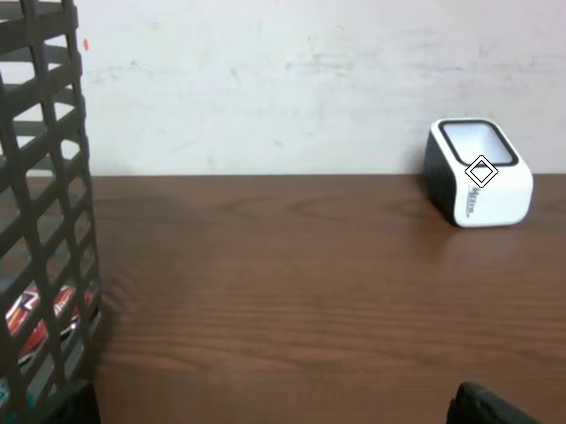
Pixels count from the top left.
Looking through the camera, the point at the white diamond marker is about 461 millimeters away.
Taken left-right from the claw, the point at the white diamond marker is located 218 millimeters right.
